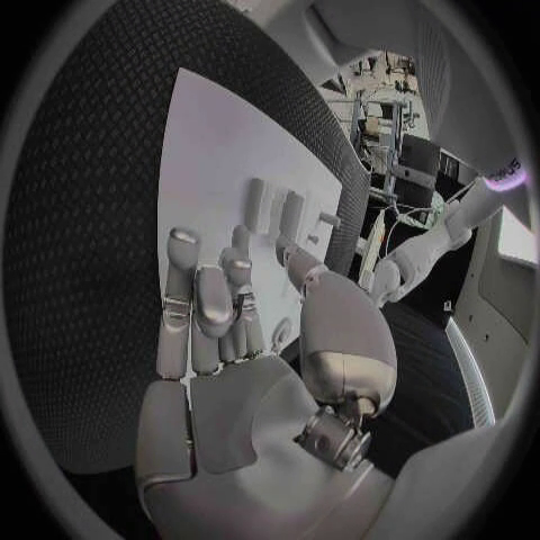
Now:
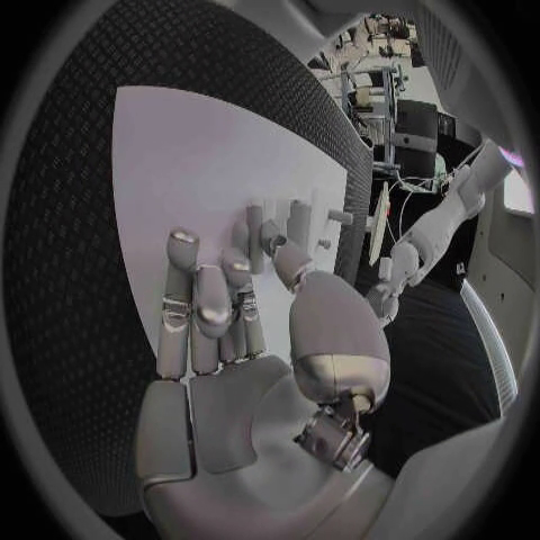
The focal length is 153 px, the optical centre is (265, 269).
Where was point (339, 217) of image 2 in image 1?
[329, 219]
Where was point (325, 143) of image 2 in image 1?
[324, 154]
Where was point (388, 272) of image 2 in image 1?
[370, 284]
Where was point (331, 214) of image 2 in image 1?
[322, 215]
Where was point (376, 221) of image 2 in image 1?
[368, 244]
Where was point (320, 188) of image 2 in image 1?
[313, 190]
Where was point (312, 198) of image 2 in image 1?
[305, 196]
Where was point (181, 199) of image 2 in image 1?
[204, 161]
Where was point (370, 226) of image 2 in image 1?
[362, 248]
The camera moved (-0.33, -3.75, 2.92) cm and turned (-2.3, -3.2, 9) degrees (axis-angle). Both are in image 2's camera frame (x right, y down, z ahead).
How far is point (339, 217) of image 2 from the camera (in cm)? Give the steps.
In image 1: (329, 219)
Lens distortion: too large to triangulate
Estimated depth ≈ 23.5 cm
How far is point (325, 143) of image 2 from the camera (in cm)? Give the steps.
In image 1: (324, 154)
Lens distortion: too large to triangulate
Estimated depth ≈ 21.1 cm
